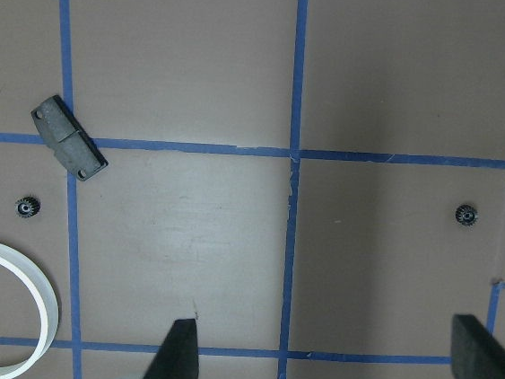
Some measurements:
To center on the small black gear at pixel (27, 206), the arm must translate left.
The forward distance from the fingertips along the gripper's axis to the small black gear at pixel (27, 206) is twenty-four centimetres.
